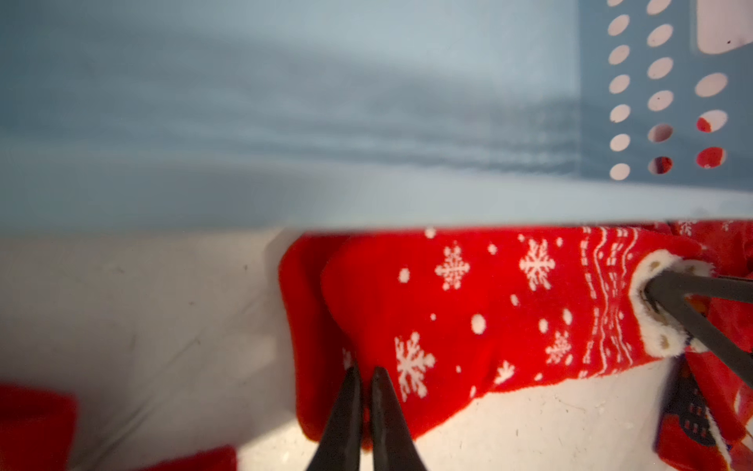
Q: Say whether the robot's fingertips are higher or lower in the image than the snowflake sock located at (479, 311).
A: lower
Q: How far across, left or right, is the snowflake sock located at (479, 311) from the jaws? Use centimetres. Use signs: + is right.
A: +4.9
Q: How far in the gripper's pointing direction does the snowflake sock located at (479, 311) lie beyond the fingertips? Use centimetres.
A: 2.9
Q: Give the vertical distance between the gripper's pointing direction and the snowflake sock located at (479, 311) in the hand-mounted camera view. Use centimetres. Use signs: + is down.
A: -0.4
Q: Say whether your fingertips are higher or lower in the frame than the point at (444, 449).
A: higher
